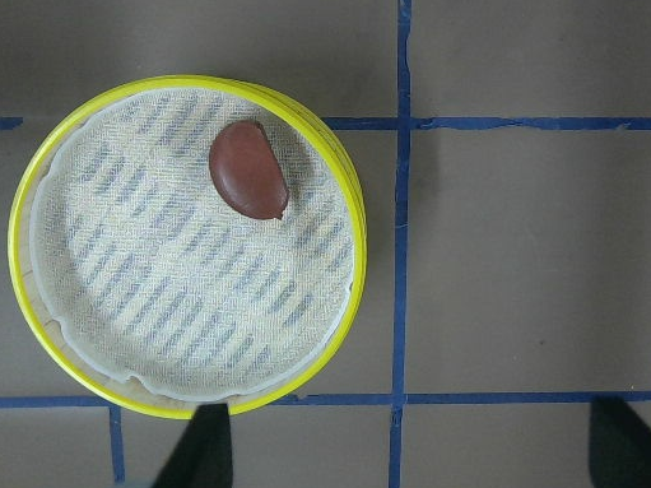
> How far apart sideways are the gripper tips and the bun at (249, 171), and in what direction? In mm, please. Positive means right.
-83
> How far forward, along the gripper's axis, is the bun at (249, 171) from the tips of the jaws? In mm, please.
210
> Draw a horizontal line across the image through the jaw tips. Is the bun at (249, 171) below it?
no
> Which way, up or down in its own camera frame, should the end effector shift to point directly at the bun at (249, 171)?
up
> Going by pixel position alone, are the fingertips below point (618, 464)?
no
